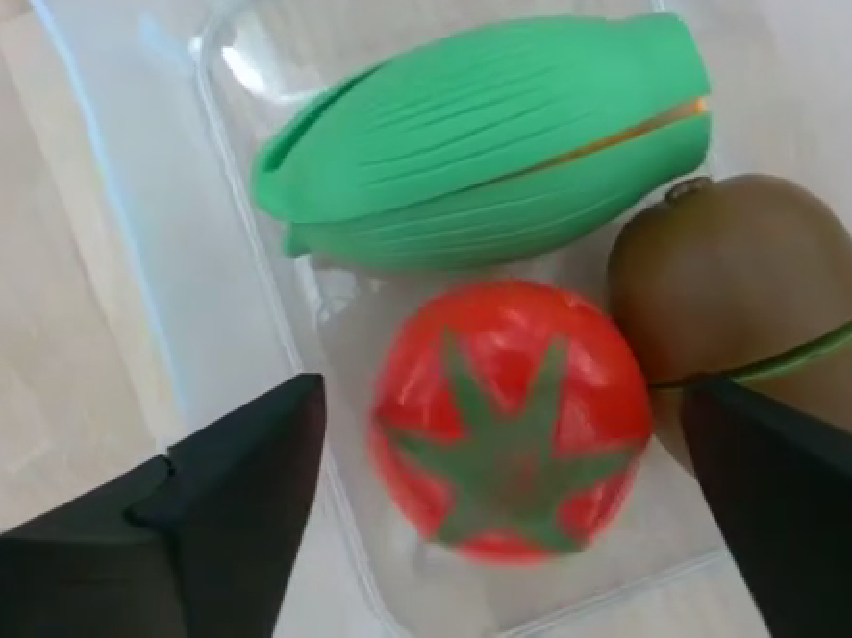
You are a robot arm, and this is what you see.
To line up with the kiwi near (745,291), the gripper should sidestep right.
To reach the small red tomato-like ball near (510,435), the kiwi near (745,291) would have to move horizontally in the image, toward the left.
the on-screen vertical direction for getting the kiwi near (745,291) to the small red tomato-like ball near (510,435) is down
